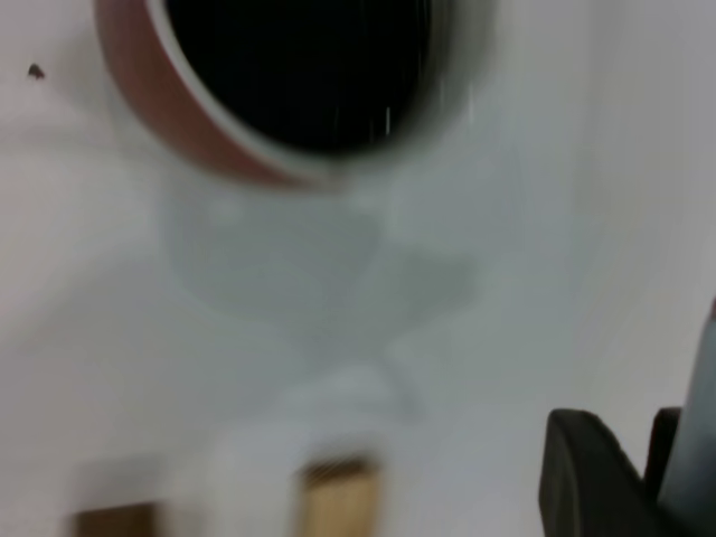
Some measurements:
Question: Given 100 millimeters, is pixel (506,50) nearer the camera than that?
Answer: no

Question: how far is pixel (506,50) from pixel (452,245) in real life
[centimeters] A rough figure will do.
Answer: Somewhere around 8 centimeters.

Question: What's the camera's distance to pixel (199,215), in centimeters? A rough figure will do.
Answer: 23 centimeters.

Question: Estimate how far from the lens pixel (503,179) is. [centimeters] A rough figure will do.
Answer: Pixel (503,179) sits about 28 centimeters away.

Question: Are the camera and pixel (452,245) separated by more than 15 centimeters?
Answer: yes

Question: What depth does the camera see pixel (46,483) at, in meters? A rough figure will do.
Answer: It's 0.23 meters away.

